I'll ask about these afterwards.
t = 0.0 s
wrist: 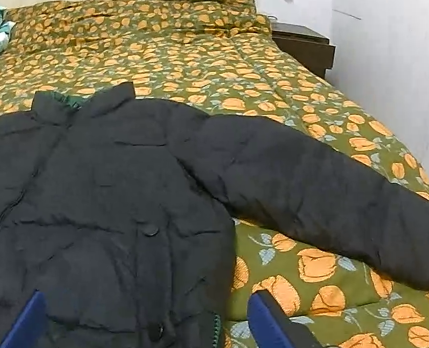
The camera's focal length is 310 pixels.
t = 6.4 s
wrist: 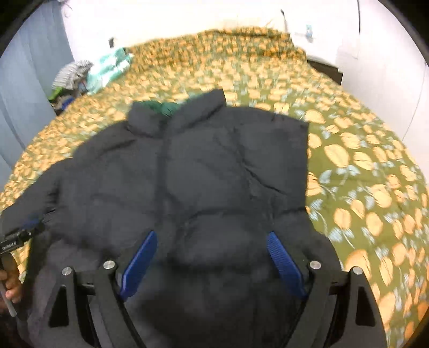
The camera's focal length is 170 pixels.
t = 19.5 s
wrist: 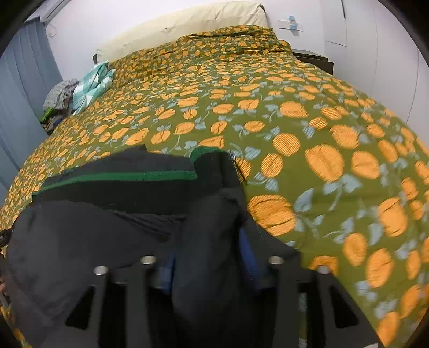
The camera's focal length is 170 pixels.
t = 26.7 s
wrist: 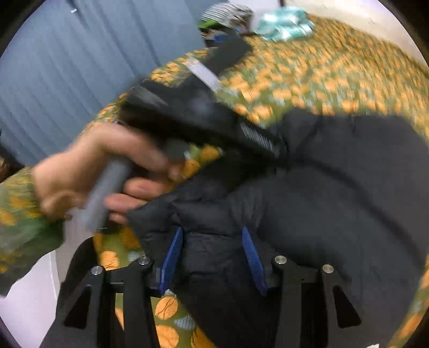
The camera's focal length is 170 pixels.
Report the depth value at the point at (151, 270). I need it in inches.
Around 2.8 inches.
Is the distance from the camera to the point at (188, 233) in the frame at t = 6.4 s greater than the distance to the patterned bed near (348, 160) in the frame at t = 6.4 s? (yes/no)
No.
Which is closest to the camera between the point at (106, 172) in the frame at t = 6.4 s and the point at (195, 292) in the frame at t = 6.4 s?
Looks like the point at (195, 292) in the frame at t = 6.4 s.
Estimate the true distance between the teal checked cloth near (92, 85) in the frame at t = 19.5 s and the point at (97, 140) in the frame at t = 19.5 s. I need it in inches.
43.5 inches or so.
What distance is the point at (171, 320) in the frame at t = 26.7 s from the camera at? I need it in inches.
Close to 5.1 inches.
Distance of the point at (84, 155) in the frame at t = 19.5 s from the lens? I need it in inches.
Depth: 11.8 inches.
